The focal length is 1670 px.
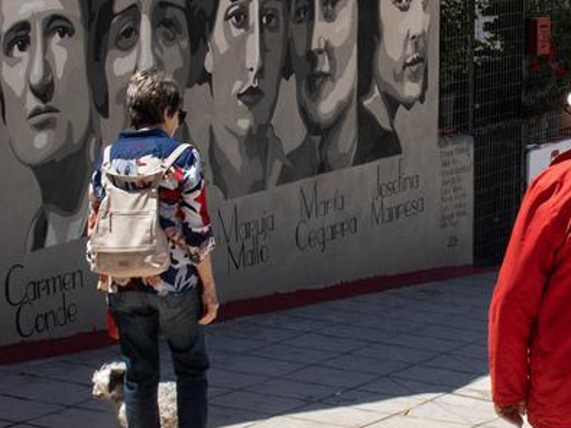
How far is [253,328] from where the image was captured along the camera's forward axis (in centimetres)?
1012

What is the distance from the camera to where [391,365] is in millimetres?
9333

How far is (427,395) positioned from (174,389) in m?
2.08

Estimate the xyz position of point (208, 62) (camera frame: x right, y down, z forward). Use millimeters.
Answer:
(-449, -893, 9962)

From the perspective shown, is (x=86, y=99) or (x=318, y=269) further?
(x=318, y=269)

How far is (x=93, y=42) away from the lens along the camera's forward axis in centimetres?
905

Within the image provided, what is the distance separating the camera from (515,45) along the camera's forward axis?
13366 millimetres

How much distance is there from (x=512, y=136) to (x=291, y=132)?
127 inches

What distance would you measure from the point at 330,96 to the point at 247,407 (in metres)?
3.45

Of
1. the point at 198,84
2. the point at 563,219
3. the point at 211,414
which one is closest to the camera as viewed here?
the point at 563,219

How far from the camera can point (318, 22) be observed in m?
10.9

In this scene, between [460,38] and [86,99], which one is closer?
[86,99]

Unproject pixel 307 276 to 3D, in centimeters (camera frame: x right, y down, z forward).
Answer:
(15, 41, 1109)

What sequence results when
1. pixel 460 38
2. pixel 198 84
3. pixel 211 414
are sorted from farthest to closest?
1. pixel 460 38
2. pixel 198 84
3. pixel 211 414

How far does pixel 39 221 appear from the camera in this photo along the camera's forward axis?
8.88 m

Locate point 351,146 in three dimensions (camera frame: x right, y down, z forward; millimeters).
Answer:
(452, -458, 11421)

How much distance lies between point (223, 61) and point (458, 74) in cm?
314

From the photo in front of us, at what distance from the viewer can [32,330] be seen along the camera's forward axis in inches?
351

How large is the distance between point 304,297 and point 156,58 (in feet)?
7.27

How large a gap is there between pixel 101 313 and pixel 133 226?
316 centimetres

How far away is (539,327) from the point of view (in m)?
4.68

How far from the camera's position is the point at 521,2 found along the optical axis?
13.4m

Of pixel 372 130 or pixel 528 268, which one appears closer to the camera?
pixel 528 268
